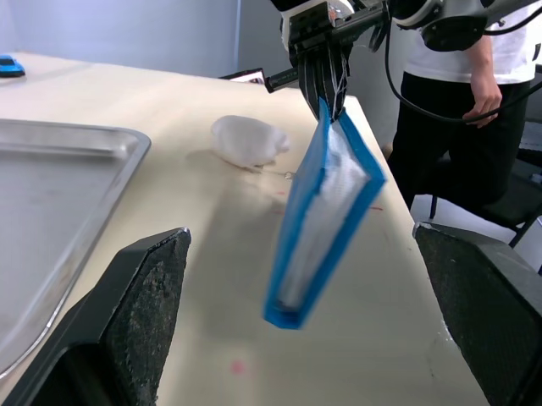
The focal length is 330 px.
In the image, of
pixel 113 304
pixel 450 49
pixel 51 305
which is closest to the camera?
pixel 113 304

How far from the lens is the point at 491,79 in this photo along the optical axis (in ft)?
2.794

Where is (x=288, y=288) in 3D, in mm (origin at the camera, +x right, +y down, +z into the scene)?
(8, 41, 159)

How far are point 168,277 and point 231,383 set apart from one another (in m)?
0.108

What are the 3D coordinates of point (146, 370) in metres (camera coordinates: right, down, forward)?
(-0.026, 0.034, 0.068)

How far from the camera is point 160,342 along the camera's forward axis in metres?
0.076

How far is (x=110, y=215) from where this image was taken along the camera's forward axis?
0.252m

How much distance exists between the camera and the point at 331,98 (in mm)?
248

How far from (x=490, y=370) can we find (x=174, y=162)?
1.130ft

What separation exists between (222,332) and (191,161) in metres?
0.230

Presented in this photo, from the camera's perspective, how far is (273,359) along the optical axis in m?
0.178

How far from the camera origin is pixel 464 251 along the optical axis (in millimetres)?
76

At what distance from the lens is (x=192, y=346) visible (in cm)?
18.0

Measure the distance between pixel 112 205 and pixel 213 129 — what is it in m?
0.152

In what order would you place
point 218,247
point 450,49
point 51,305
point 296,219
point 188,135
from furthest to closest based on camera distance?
1. point 188,135
2. point 450,49
3. point 218,247
4. point 51,305
5. point 296,219

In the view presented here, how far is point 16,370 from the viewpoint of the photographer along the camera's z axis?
15.6cm

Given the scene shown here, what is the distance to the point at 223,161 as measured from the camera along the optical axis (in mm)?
379

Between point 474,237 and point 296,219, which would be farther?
point 296,219

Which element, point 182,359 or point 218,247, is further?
point 218,247

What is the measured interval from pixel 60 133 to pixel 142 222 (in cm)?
19.0

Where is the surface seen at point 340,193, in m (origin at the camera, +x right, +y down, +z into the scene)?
(0.029, -0.004, 0.139)

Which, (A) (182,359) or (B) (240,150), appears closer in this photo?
(A) (182,359)

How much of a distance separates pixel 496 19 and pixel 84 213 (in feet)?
1.383
